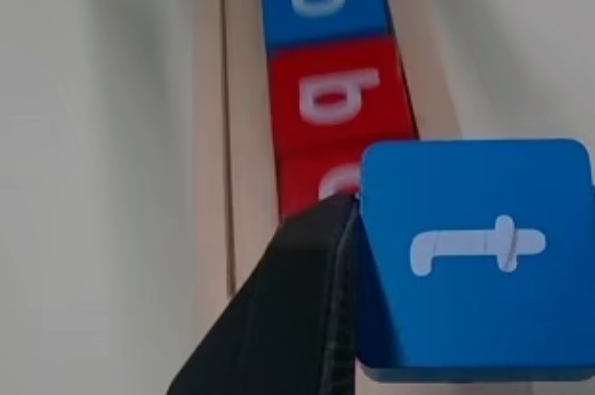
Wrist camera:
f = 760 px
Tell me how wide the red letter block at pixel (336, 92) is. In metres, please.
approx. 0.03 meters
Tell me the distance between the camera and the red letter block at pixel (336, 92). In metres, please.
approx. 0.18 meters
